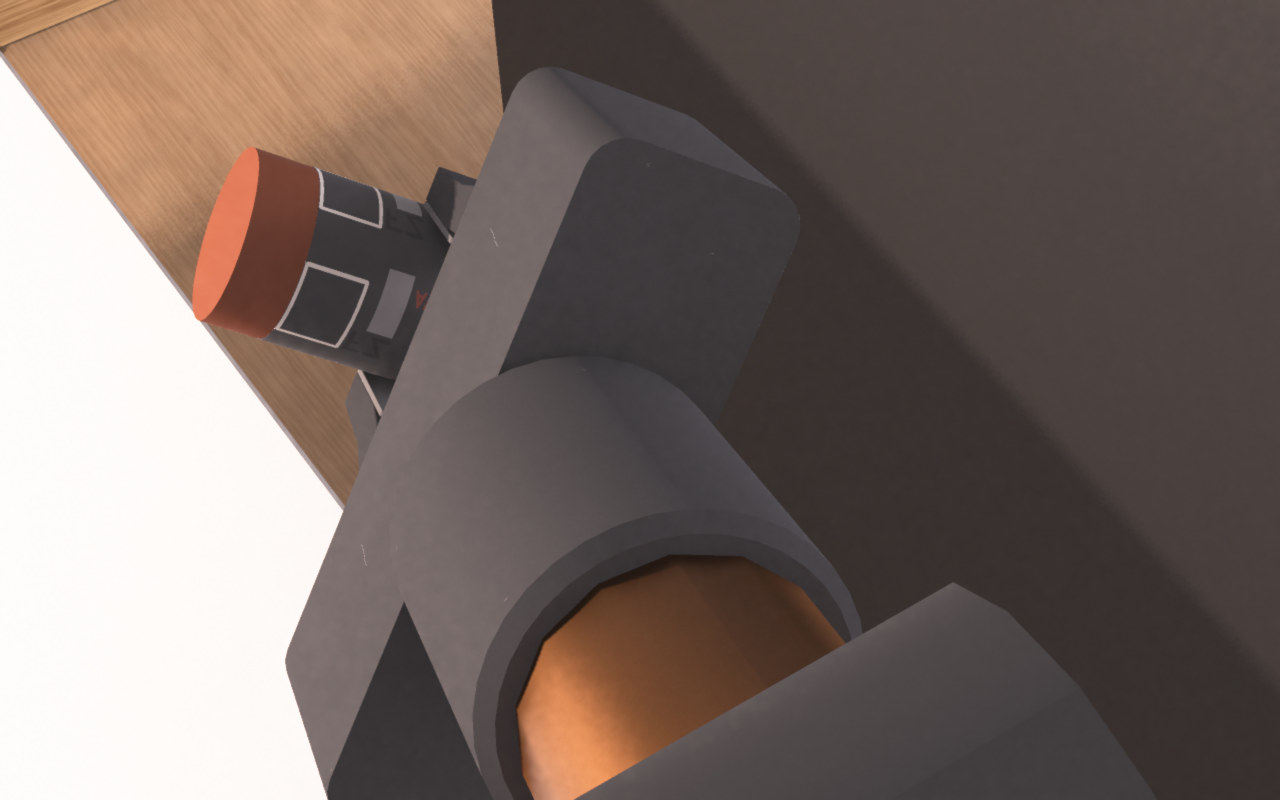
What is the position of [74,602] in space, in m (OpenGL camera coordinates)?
(-0.213, -0.076, -0.867)

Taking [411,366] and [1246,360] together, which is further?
[1246,360]

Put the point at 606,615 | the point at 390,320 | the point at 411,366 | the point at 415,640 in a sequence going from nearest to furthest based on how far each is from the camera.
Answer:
the point at 606,615, the point at 415,640, the point at 411,366, the point at 390,320

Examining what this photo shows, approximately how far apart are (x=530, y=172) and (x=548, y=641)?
0.117 meters

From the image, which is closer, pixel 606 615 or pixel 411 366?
pixel 606 615

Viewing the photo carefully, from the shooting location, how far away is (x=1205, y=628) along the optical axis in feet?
3.905

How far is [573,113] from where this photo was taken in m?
0.439

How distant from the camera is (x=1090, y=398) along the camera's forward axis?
1147mm

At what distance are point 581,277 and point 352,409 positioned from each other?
5.70 inches

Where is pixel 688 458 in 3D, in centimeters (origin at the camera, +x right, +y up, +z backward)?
(0.8, -1.0, -38.8)

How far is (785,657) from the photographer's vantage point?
0.336 metres

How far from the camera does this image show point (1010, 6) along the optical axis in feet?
3.244

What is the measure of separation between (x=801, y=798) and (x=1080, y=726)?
36 millimetres

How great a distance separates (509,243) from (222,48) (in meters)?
1.552

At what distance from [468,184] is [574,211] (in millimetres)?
117

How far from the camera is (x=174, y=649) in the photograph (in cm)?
85.9

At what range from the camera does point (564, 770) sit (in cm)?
34.3

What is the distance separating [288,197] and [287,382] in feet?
4.247

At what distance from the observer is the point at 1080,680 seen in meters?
1.386

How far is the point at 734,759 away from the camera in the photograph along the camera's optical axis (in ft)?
0.978

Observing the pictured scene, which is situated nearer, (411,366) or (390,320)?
(411,366)

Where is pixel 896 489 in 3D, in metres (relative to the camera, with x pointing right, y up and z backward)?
(0.163, -0.057, -1.466)

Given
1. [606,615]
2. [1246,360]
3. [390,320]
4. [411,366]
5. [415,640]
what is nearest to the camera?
[606,615]
